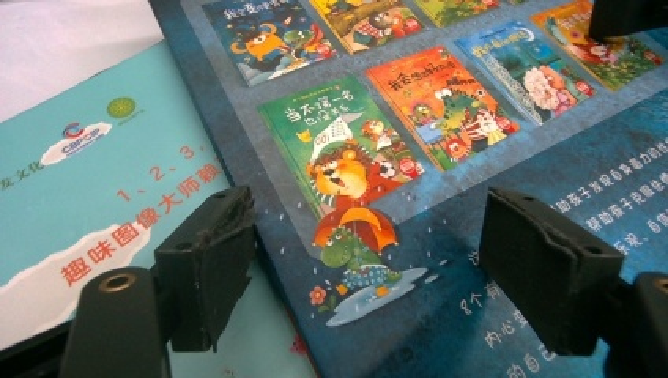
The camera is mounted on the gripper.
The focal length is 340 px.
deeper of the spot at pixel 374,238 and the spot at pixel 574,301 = the spot at pixel 374,238
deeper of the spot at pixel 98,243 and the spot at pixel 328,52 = the spot at pixel 328,52
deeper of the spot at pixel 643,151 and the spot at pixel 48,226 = the spot at pixel 643,151
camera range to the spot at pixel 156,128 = 160mm
